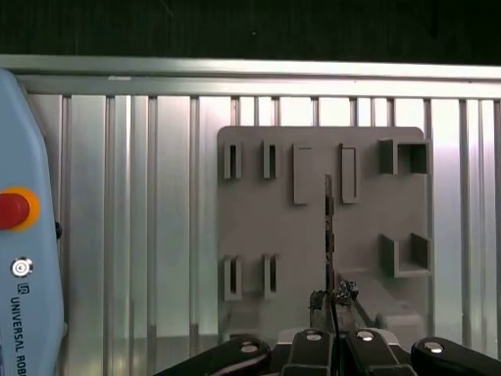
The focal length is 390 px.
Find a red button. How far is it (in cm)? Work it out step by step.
Position in the image: (11, 208)
Edges: (11, 193), (11, 228)
Size in the image = 228 − 193 = 35 px
True size ≈ 2.7 cm
Distance = focal length × true size / size in the image = 390 × 2.7 / 35 = 30.1 cm
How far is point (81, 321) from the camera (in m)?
0.360
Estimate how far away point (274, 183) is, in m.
0.377
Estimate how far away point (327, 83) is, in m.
0.395
